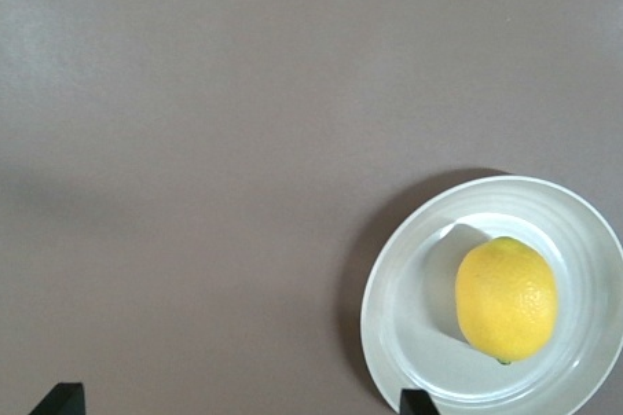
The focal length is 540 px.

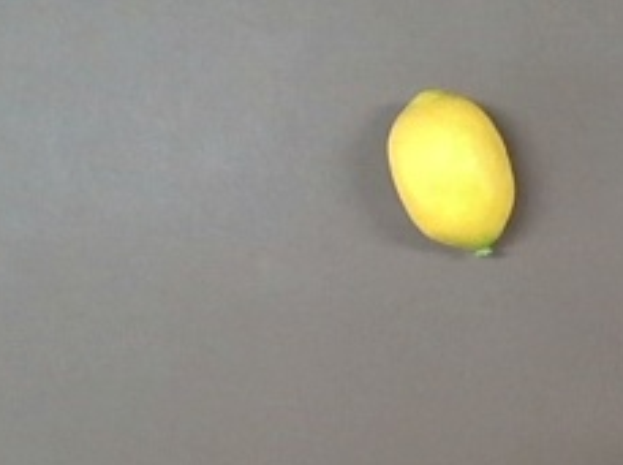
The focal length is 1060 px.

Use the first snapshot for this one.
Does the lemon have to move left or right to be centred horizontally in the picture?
left

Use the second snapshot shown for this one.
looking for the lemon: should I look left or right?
right

